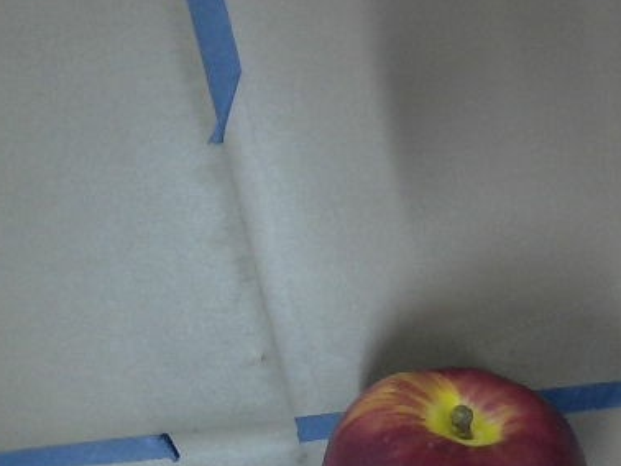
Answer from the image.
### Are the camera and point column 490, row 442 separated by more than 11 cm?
yes

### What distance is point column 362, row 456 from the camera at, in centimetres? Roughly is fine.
20 cm

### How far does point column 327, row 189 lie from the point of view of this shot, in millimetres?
216 mm

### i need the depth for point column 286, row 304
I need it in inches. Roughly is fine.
9 in

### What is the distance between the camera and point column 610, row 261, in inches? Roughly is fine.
8 in

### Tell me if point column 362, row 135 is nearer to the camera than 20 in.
yes

